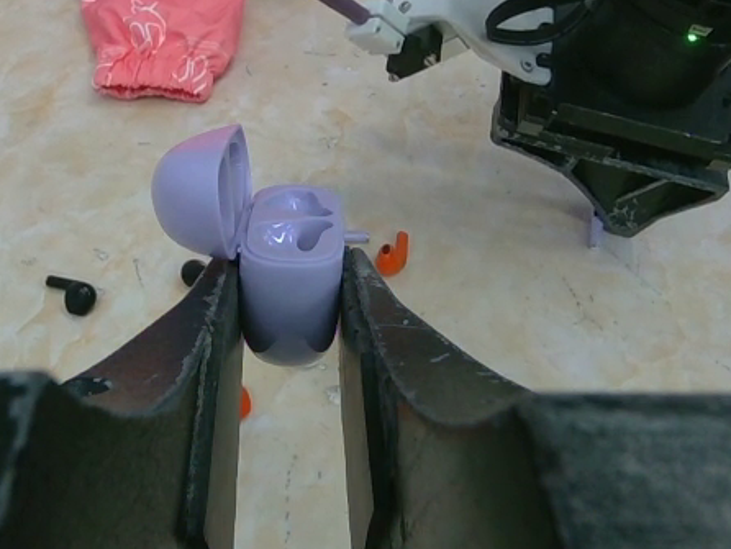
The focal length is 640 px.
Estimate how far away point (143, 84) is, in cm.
42.7
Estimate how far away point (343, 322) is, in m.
0.13
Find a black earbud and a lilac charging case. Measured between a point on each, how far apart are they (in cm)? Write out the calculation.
Black earbud: at (79, 295), depth ≈ 31.4 cm
Lilac charging case: at (284, 230), depth ≈ 13.0 cm
Difference in the image plane ≈ 11.2 cm
Depth difference = 31.4 - 13.0 = 18.4 cm
Straight-line distance = √(difference in the image plane² + depth difference²) = √(11.2² + 18.4²) = 21.5 cm
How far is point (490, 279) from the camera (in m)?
0.32
